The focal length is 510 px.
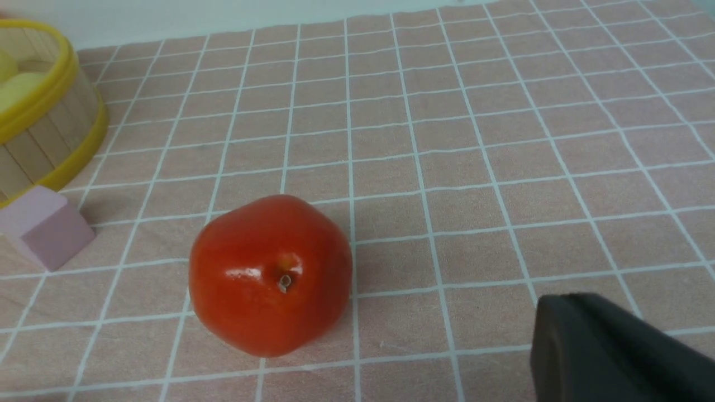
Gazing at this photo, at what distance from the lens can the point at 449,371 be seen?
0.252 meters

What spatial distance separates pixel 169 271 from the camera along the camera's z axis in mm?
313

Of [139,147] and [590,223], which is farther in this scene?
[139,147]

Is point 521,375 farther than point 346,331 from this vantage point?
No

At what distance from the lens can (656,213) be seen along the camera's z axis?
31.0 cm

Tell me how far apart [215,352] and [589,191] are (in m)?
0.248

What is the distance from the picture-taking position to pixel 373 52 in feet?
1.584

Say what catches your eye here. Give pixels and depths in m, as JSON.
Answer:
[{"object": "red fruit", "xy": [271, 274], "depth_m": 0.216}]

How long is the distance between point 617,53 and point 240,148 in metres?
0.329

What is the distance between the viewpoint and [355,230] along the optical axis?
32.3cm

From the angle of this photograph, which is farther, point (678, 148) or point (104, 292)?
point (678, 148)

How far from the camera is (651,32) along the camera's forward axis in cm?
45.9

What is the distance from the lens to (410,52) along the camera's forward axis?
476mm

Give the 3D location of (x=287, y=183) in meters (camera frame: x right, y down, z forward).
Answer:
(-0.057, -0.019, 0.362)

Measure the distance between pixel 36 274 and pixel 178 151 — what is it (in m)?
0.132

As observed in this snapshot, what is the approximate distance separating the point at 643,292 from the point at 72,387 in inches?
11.99

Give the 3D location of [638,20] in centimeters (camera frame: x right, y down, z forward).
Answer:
(25.2, -17.7, 47.4)

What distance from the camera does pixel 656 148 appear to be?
1.153 feet
